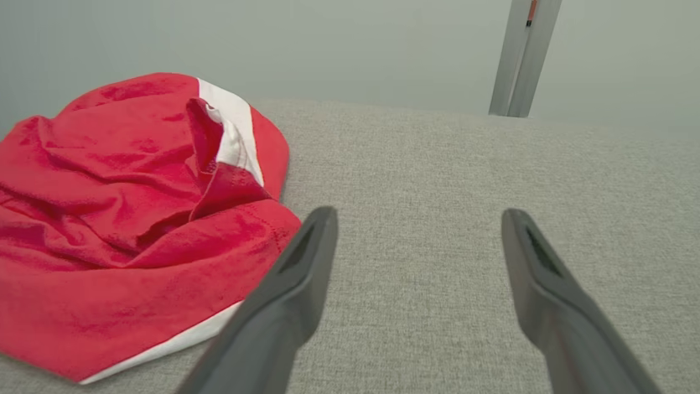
> How far away does the spot at column 45, row 332 sit from the point where this was shot in meters? Return JSON.
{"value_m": 0.192}
> If you stretched a string from the spot at column 175, row 232 straight to the spot at column 421, row 19, how long would it be in meters? Return JSON.
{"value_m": 0.565}
> Tell me the distance from the camera to the spot at column 425, row 77. Use meters. Return JSON.
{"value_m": 0.702}
> Verify: the spot at column 544, row 48 has smaller depth from the camera than the spot at column 175, row 232. Return JSON.
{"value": false}
> Give me the range from the camera to the spot at column 116, row 266. Use meters. Return JSON.
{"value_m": 0.212}
> How far off is the spot at column 15, row 48 from whoever took this picture in meters? Return JSON.
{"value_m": 0.760}
> Estimate depth: the spot at column 421, row 19. Use meters. Return JSON.
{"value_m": 0.650}
> I'm wondering how far the spot at column 116, row 266 is from the spot at column 45, row 332. Use meters. Return JSON.
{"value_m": 0.038}
